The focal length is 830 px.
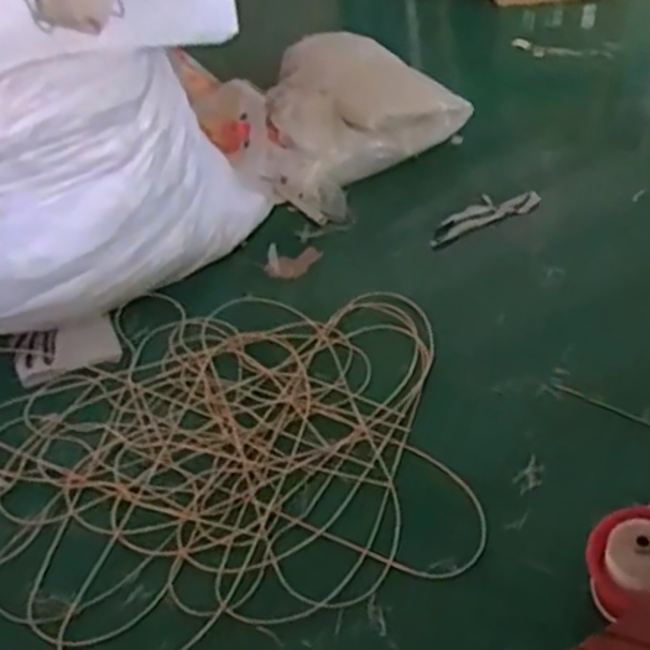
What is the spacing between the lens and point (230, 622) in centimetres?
136.4

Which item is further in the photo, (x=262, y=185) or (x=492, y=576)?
(x=262, y=185)

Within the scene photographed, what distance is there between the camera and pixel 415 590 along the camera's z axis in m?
1.37

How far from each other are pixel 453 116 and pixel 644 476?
1063 mm

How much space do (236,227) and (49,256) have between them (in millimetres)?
470

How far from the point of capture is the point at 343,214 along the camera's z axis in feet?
7.01

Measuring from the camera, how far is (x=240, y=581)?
1.41m

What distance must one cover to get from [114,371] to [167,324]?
0.16m

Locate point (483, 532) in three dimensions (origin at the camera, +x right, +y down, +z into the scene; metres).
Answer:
(0.282, 0.368, 1.439)

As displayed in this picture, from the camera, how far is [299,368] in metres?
1.74

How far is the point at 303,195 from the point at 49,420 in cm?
80.3

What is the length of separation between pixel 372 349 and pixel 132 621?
0.71 metres

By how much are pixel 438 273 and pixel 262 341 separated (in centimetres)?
45.7

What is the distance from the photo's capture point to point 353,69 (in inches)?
89.72

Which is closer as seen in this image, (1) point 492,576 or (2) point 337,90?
(1) point 492,576

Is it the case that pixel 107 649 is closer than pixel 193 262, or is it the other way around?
pixel 107 649

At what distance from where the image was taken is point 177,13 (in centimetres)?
156.2

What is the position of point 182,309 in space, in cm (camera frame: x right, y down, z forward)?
(-32.7, -3.4, 193.9)

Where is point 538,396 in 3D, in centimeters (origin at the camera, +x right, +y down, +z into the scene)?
(45.5, 15.1, 174.2)

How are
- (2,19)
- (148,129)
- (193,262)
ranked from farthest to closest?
1. (193,262)
2. (148,129)
3. (2,19)

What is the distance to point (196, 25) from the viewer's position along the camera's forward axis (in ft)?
5.13

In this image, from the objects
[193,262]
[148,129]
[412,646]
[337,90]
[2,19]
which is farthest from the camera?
[337,90]

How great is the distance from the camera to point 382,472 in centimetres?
154.9
